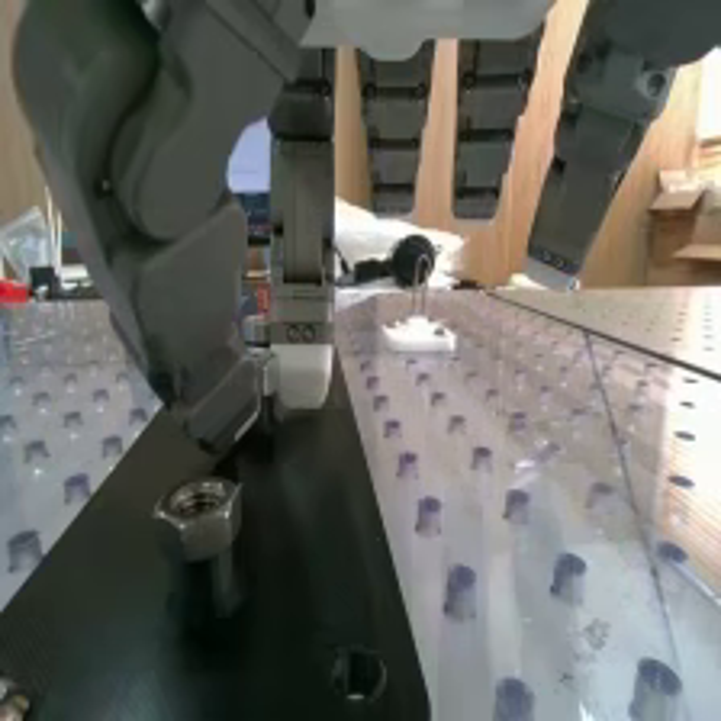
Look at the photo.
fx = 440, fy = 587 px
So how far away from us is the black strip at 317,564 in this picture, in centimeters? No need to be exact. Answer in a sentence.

The black strip at 317,564 sits 9 cm from the camera.

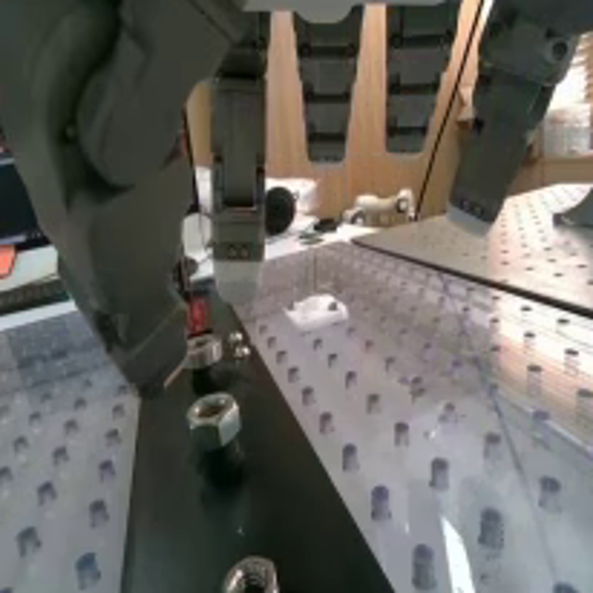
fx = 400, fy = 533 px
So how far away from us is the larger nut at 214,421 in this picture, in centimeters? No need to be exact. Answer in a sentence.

The larger nut at 214,421 sits 14 cm from the camera.

